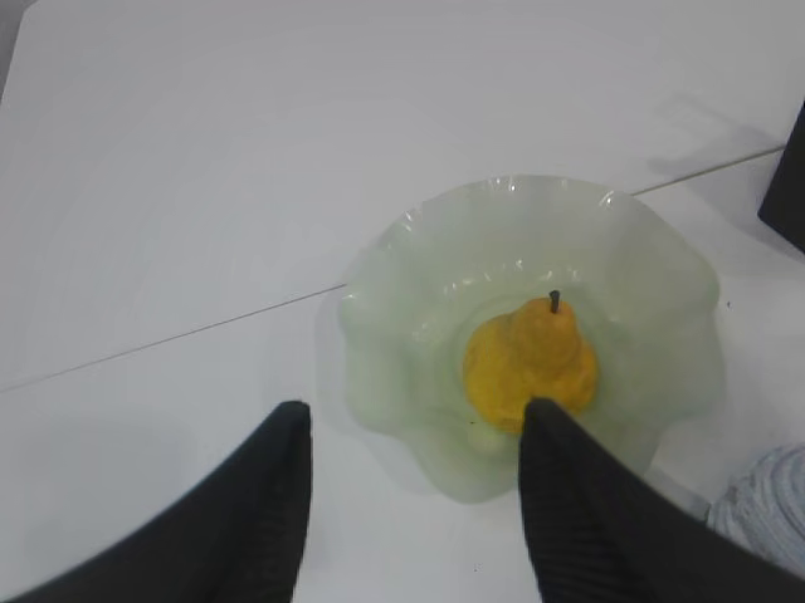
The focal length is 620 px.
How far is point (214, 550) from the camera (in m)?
0.071
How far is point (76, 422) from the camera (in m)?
0.444
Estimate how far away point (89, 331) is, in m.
0.492
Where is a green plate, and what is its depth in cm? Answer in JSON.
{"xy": [403, 283], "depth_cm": 41.6}
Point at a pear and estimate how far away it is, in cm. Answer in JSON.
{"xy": [531, 367], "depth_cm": 32.6}
